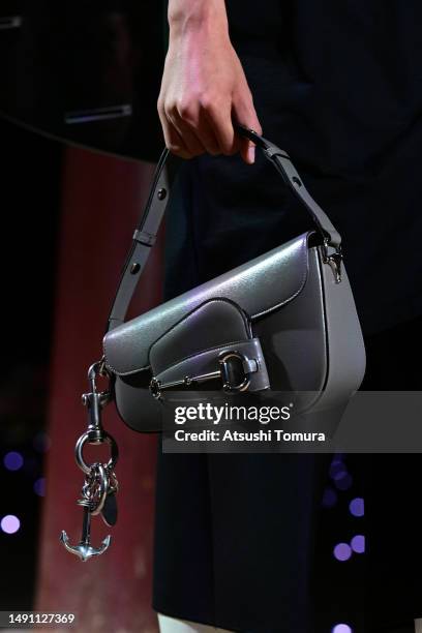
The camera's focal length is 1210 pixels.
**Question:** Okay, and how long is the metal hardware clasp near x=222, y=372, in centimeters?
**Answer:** 10.3 cm

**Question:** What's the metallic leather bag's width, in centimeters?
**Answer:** 24.6 cm

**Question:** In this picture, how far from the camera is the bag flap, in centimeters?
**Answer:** 118.0 cm

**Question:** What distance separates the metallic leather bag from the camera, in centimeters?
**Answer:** 115.1 cm

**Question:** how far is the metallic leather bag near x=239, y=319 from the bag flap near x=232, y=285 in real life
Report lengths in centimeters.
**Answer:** 4.4 cm

